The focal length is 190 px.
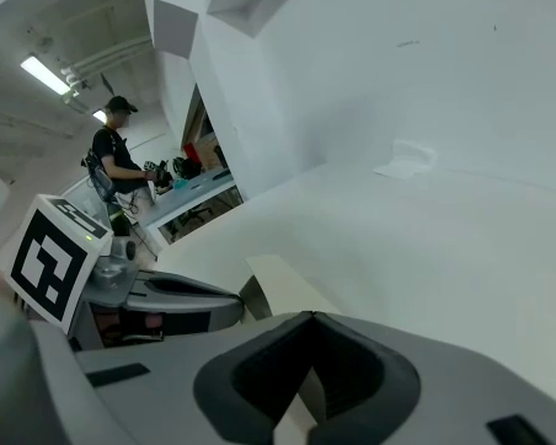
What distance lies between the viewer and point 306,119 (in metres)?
0.606

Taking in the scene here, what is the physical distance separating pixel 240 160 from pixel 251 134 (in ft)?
0.464

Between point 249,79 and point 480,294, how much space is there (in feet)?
2.876

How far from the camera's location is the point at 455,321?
0.331 feet

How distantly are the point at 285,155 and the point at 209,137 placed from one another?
2.119 feet

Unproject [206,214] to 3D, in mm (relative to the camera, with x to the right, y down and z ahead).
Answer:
(-1220, -131, 3152)

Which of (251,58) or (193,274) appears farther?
(251,58)

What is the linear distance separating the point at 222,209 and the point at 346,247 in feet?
9.832

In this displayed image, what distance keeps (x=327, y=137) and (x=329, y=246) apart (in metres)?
0.457

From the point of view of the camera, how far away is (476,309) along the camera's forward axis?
9.6 cm

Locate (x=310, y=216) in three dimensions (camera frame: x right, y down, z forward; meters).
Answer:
(0.060, -0.010, 0.343)

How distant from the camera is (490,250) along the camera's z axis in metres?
0.126

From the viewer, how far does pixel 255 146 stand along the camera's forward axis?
2.389ft

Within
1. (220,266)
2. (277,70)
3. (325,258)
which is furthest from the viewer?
(277,70)

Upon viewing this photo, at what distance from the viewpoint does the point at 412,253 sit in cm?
18.1

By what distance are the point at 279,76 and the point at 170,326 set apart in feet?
2.554

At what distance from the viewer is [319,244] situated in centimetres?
26.6

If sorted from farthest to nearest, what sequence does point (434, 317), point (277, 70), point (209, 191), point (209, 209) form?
point (209, 209)
point (209, 191)
point (277, 70)
point (434, 317)

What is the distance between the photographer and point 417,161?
34.1 centimetres

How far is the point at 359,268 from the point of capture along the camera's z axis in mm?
201

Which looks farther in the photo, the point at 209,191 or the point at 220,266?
the point at 209,191

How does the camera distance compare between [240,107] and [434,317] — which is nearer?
[434,317]

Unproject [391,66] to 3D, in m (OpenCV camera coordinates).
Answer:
(0.226, -0.340, 0.276)
